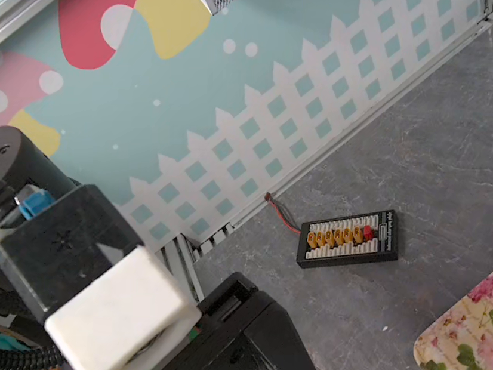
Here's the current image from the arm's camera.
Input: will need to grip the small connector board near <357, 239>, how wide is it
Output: 2.7 inches
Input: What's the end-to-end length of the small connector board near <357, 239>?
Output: 5.6 inches
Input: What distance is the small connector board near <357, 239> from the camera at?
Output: 22.1 inches
